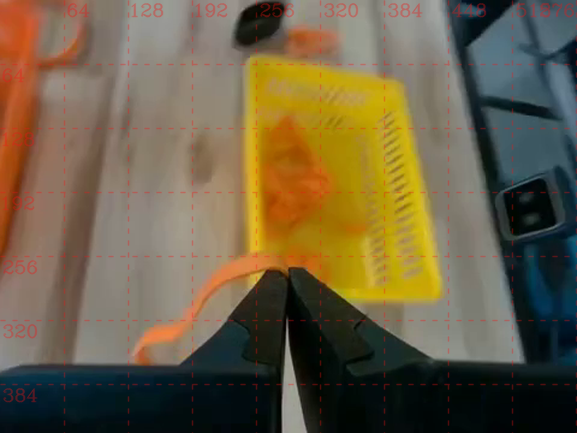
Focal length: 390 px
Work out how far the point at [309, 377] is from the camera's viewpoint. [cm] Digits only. 7.9
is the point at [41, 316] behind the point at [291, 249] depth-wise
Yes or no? no
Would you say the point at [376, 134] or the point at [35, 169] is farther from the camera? point at [376, 134]
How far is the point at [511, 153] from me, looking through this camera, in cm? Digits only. 179.0
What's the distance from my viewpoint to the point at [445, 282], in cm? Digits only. 30.8
